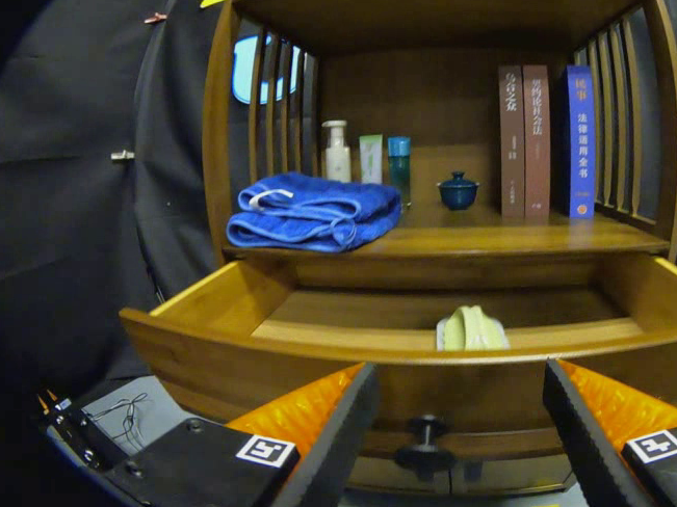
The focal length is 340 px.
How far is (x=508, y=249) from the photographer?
30.7cm

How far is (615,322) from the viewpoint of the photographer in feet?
0.978

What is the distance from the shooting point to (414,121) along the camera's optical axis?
61.9 centimetres

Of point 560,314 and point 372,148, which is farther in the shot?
point 372,148

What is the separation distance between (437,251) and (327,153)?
34.9cm

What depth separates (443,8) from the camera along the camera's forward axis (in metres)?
0.366

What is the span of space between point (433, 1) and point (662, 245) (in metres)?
0.486

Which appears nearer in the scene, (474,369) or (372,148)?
(474,369)

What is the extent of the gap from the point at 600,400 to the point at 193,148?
1348mm

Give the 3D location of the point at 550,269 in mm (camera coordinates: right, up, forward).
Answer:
(299, -31, 418)

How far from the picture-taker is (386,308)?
1.526 feet

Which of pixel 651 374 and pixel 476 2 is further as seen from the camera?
pixel 476 2

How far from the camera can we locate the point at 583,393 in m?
0.089

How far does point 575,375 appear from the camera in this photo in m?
0.102

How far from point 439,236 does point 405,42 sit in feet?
1.521

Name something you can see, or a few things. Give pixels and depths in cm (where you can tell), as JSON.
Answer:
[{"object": "wooden cabinet", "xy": [444, 125], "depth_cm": 60.1}, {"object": "white pump bottle", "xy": [336, 152], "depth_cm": 58.0}, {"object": "folded blue towel", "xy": [313, 212], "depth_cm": 38.4}, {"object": "drawer", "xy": [454, 366], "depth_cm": 16.3}, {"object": "blue book", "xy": [579, 141], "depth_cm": 37.0}, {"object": "dark knob", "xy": [424, 449]}]

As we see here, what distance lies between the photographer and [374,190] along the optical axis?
42.6cm

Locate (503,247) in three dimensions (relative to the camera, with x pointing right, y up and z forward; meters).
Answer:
(0.167, 0.006, 0.317)
